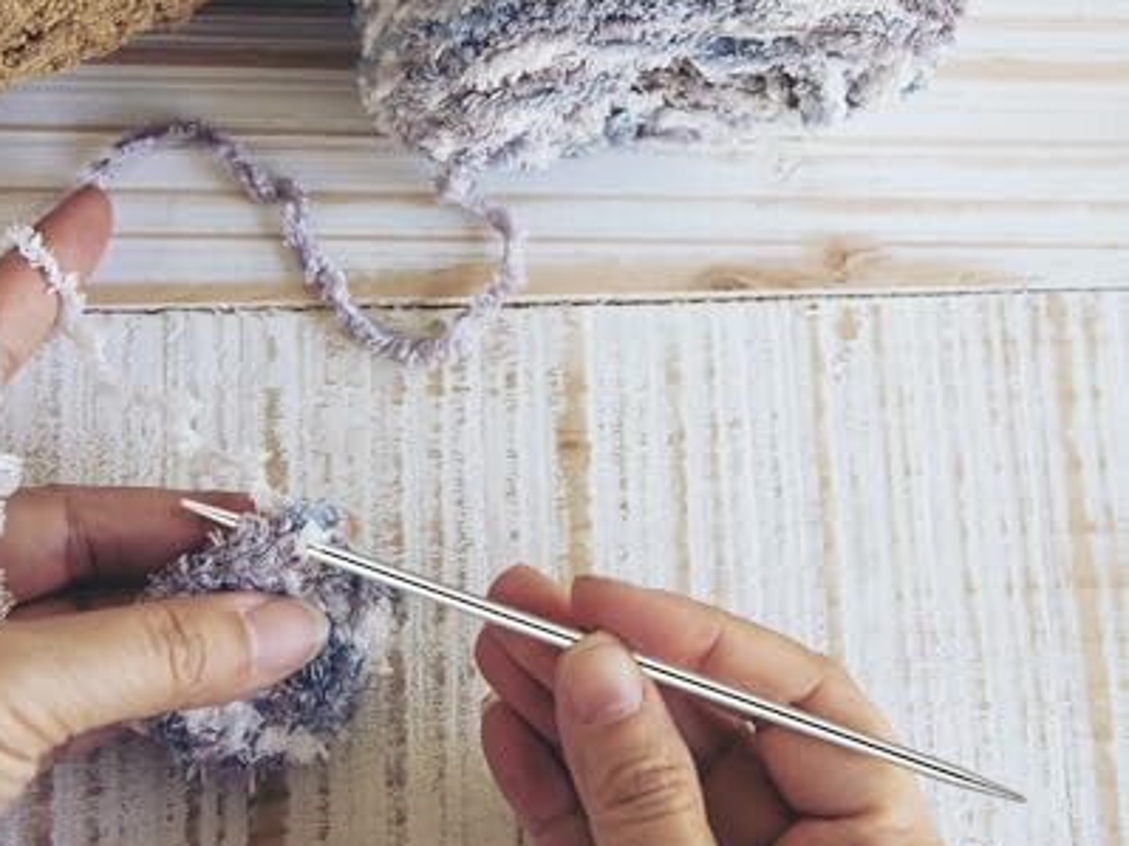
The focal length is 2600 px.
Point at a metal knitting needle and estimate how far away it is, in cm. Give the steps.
Location: (646, 663)
Edge pixels: (182, 499), (1025, 799)
Span in the image = sqrt((1025 - 182)^2 + (799 - 499)^2) = 895 px
True span: about 16.8 cm
Depth = focal length * true span / span in the image = 2600 * 16.8 / 895 = 48.8 cm
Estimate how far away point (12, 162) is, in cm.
55.8
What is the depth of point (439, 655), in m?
0.542
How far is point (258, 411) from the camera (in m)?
0.551
